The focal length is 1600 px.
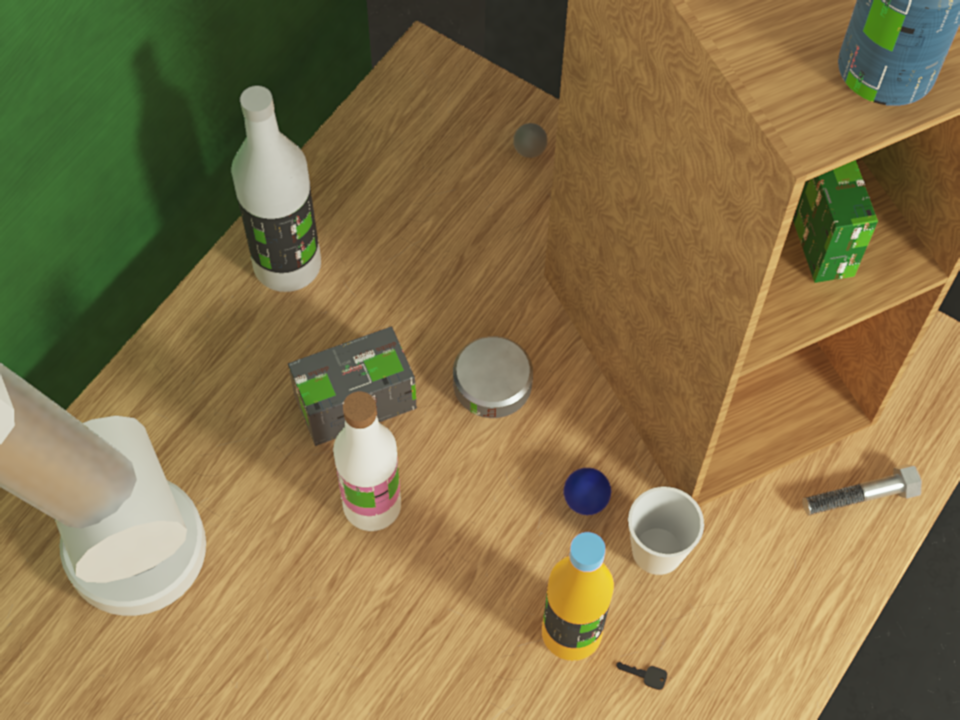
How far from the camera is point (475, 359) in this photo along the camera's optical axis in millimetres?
1693

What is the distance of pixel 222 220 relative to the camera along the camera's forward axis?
198.1 cm

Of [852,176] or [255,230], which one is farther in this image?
[255,230]

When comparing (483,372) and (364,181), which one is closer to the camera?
(483,372)

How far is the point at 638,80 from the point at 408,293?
53.7cm

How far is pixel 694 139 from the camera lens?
1243mm

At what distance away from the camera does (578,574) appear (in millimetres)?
1408

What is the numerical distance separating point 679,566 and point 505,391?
25.4 centimetres

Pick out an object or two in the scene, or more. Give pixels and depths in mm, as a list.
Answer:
- box (349, 374): 1639 mm
- ball (530, 140): 1823 mm

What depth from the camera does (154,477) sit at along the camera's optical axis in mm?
1490

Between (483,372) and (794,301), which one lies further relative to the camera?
(483,372)

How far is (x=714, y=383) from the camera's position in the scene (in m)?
1.421

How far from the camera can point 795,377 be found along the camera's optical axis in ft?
5.633

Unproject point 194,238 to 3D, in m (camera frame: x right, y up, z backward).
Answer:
(-0.346, 0.147, -1.941)

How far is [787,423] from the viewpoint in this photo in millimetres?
1692

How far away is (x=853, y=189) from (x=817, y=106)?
235 mm

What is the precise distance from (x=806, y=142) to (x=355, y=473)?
1.921 ft

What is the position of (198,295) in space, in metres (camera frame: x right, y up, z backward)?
(-0.311, 0.071, -1.766)
